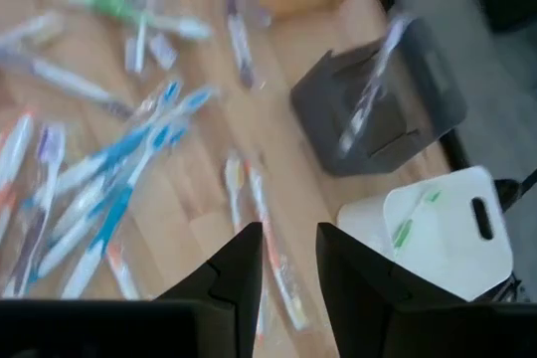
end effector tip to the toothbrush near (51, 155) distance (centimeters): 22.2
